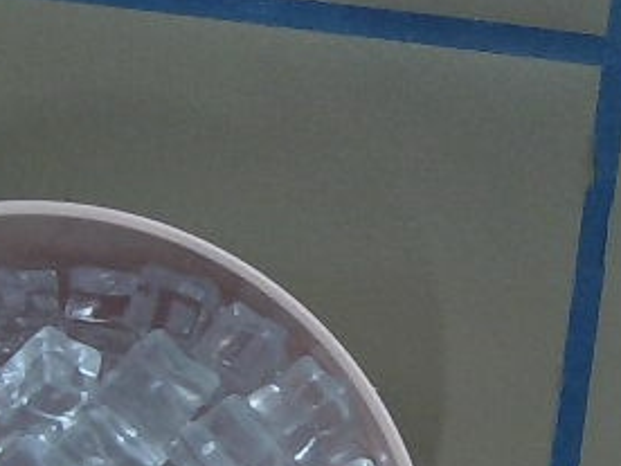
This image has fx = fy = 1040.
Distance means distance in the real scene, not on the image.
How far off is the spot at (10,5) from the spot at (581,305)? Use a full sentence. The spot at (10,5) lies at a distance from the spot at (581,305) of about 22 centimeters.
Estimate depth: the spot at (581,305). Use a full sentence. The distance between the camera and the spot at (581,305) comes out to 35 centimeters.
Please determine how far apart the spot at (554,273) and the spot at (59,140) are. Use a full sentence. The distance separating the spot at (554,273) and the spot at (59,140) is roughly 17 centimeters.
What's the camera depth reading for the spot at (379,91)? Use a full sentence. From the viewpoint of this photo, the spot at (379,91) is 36 centimeters away.
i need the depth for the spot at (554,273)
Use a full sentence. The estimated depth of the spot at (554,273) from the camera is 35 centimeters.
